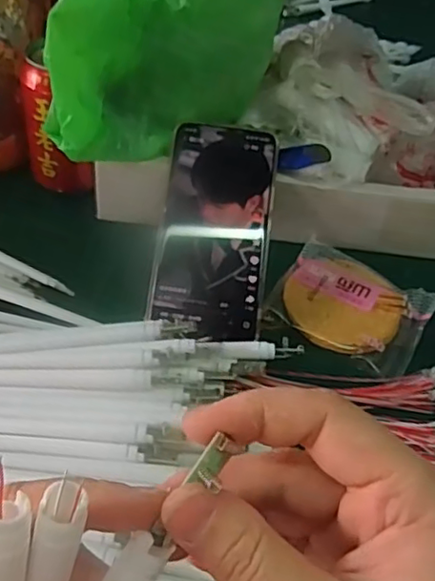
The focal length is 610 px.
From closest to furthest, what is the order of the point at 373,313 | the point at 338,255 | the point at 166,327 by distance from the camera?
the point at 166,327 < the point at 373,313 < the point at 338,255

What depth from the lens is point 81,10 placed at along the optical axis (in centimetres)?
35.9

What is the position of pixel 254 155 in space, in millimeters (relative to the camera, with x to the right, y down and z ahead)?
(27, -99, 444)

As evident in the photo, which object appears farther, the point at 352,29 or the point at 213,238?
the point at 352,29

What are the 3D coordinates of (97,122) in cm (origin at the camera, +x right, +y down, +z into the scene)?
(-8.6, -12.1, 43.1)

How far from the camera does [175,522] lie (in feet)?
0.504

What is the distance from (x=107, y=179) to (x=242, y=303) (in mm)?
148

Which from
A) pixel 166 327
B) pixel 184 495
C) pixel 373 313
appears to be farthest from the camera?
pixel 373 313

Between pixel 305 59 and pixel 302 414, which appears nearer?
pixel 302 414

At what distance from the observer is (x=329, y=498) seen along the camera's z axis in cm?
16.7

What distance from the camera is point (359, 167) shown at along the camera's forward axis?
45.2cm

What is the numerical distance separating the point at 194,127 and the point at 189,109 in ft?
0.090

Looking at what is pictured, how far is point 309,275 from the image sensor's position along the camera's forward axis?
0.465m

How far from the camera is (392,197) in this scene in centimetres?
46.6

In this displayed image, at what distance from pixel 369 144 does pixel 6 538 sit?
0.397 metres

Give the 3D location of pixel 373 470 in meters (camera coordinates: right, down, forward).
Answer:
(0.040, 0.046, 0.156)

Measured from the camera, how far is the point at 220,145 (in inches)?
17.54

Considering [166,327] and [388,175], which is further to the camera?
[388,175]

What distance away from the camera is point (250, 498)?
0.555 feet

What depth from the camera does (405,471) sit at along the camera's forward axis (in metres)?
0.155

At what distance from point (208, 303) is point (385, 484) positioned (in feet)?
0.891

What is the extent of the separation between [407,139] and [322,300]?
166 mm

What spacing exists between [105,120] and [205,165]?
0.263 ft
